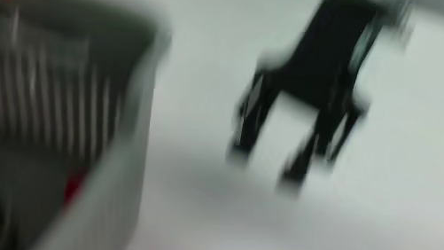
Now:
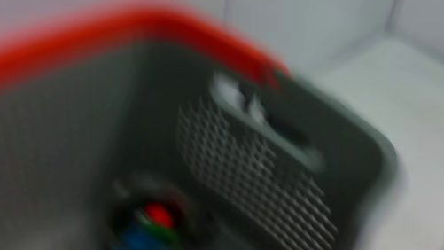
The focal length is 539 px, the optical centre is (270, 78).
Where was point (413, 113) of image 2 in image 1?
[206, 30]
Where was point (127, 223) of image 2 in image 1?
out of view
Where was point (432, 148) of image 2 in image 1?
[231, 59]
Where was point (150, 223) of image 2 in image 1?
out of view
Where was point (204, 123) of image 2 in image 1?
out of view
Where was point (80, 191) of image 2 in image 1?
out of view
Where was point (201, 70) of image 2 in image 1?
out of view
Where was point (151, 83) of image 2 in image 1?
out of view
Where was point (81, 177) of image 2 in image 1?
out of view
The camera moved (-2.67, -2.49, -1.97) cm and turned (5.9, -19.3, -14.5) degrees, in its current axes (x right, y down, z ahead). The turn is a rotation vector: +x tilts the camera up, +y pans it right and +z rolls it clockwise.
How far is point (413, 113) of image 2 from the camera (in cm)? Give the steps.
Same point in image 1: (206, 30)
Lens distortion: small
Without the rotation = (206, 30) rotated by (-5.9, 19.3, 14.5) degrees = (395, 94)
Shift in y = 94 − 113 = -19 px
Pixels from centre = 94 − 78 = 16 px
Depth = (focal length × move down − pixels from centre × move ahead) / shift = (539 × (-2.49) − 16 × (-1.97)) / (-19) = (-1342.11 − (-31.52)) / (-19) = -1310.59 / (-19) = 69.0 cm
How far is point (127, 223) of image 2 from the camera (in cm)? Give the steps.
Same point in image 1: out of view, so can't triangulate
Depth ≈ 47.8 cm
